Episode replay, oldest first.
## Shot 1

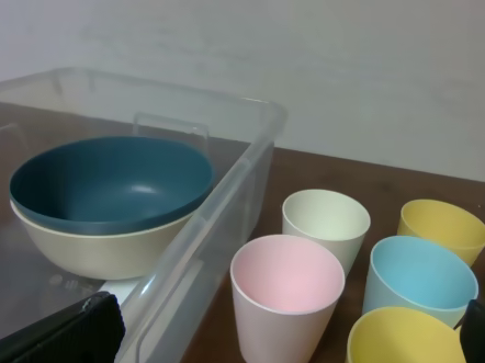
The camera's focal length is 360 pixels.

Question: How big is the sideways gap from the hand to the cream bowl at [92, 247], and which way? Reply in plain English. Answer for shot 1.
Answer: For the cream bowl at [92, 247]: 145 millimeters left.

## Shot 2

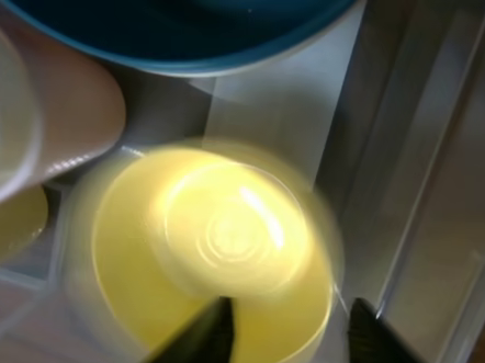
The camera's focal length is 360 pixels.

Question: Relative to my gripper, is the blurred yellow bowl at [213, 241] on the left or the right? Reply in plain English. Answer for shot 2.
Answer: I'm going with left.

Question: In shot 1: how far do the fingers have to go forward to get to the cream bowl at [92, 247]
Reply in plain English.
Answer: 150 millimeters or so.

